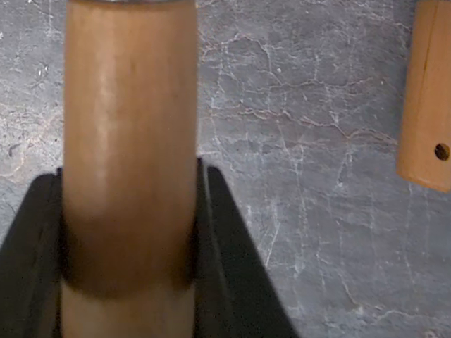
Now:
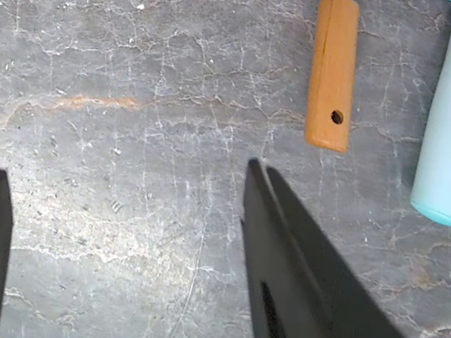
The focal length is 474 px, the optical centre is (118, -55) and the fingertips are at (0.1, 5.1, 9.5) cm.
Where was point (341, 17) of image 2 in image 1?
[448, 26]
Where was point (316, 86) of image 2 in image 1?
[414, 111]
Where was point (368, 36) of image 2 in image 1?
out of view
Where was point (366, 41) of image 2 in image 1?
out of view
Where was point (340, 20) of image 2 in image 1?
[446, 30]
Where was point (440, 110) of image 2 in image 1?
out of view
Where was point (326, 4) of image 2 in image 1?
[428, 8]
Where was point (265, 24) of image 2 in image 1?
[346, 27]
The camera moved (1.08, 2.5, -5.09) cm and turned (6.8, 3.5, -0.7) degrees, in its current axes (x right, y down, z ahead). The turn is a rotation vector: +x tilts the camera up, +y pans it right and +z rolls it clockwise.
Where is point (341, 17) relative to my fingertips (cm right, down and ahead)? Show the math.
In image 1: (448, 26)
Lens distortion: small
Corrected for the turn = (448, 26) rotated by (-6.8, -3.5, 0.7) degrees = (414, 85)
Shift in x = 414 - 341 = 73 px
Pixels from centre = 414 - 118 = 296 px
Depth = (focal length * move right - pixels from centre * move ahead) / shift = (474 * 1.08 - 296 * (-5.09)) / 73 = (511.92 - (-1506.64)) / 73 = 2018.56 / 73 = 27.7 cm
Right of the camera ≈ 13.0 cm
Down from the camera ≈ 3.9 cm
Offset = (right, down, depth) - fingertips = (13.0, 3.9, 27.7) - (0.1, 5.1, 9.5) = (12.9, -1.2, 18.2) cm
Is that point where the fingertips would close? no
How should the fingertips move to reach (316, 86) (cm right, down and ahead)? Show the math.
In image 1: (414, 111)
Lens distortion: small
Corrected for the turn = (414, 111) rotated by (-6.8, -3.5, 0.7) degrees = (386, 173)
Shift in y = 173 - 86 = 87 px
Pixels from centre = 173 - (-55) = 228 px
Depth = (focal length * move down - pixels from centre * move ahead) / shift = (474 * 2.5 - 228 * (-5.09)) / 87 = (1185 - (-1160.52)) / 87 = 2345.52 / 87 = 27.0 cm
Right of the camera ≈ 11.3 cm
Down from the camera ≈ 7.5 cm
Offset = (right, down, depth) - fingertips = (11.3, 7.5, 27.0) - (0.1, 5.1, 9.5) = (11.2, 2.4, 17.5) cm
Is that point where the fingertips would close? no
